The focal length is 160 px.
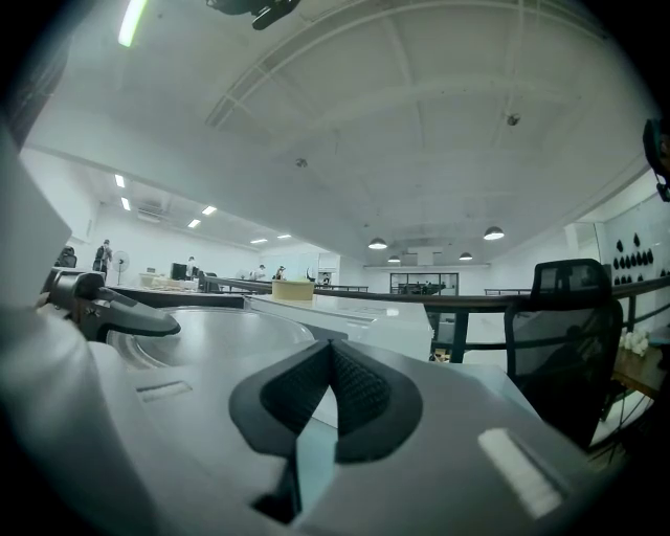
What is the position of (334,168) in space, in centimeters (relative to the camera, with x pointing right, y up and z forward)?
(4.7, 204.9, 309.2)

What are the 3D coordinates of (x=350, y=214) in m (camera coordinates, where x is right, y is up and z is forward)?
(0.535, 1.491, 4.609)

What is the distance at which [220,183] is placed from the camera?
2.233 meters

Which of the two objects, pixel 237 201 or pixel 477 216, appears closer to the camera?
pixel 237 201

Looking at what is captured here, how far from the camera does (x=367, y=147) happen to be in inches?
99.54

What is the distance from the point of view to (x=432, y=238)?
16.832ft

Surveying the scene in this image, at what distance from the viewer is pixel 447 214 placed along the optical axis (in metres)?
3.839

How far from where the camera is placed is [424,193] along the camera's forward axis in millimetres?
3361

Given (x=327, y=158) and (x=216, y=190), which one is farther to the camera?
(x=327, y=158)

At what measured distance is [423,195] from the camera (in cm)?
342.9

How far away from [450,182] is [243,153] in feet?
14.187

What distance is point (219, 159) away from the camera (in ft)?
6.870

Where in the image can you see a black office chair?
(559, 314)

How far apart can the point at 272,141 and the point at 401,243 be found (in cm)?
535.4

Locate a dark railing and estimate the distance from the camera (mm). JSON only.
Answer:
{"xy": [460, 302], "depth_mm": 581}

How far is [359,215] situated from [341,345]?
15.915 ft

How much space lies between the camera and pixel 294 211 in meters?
3.494

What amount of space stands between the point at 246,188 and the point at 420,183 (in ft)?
12.041

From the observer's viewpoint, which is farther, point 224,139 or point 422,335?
point 224,139
